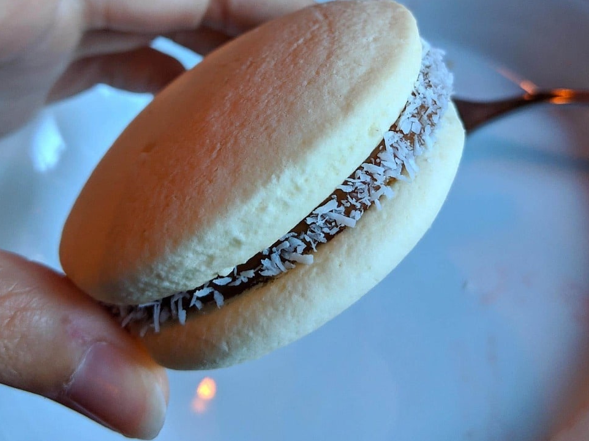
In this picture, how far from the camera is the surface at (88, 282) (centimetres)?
11.5 centimetres from the camera.
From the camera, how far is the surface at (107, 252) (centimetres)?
Roughly 11.3 centimetres from the viewpoint.
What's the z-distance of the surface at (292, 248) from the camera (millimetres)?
The surface at (292, 248) sits about 111 millimetres away.
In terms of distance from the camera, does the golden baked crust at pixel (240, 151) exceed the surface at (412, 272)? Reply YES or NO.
NO
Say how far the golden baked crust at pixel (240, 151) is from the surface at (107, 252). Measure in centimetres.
About 2.6 centimetres apart.
